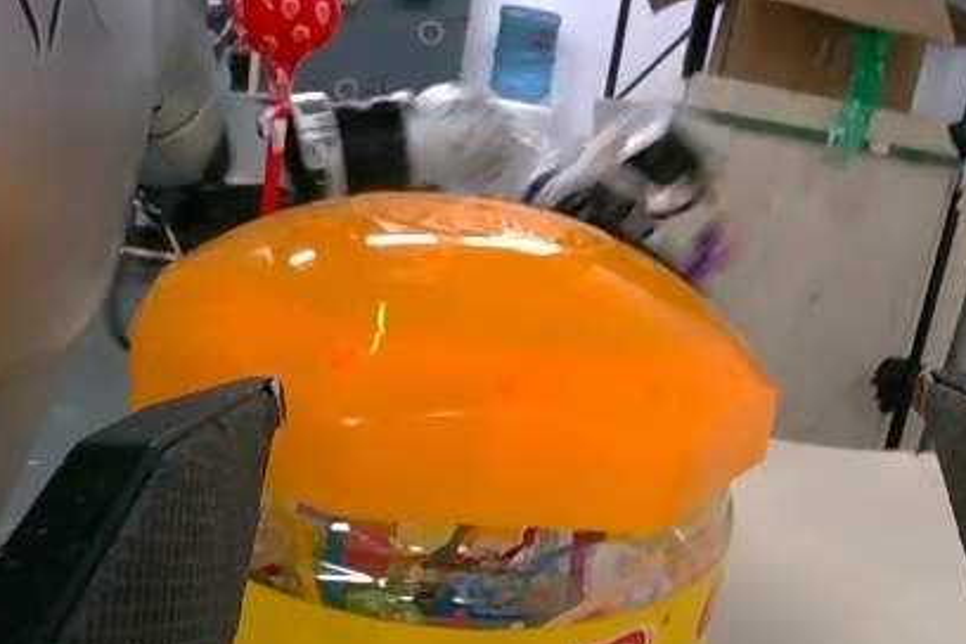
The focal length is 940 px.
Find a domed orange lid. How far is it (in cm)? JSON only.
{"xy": [491, 365], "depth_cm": 16.3}
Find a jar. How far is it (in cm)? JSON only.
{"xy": [522, 424], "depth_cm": 15.9}
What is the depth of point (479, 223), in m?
0.207
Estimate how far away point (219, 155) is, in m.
0.384
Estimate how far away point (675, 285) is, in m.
0.216
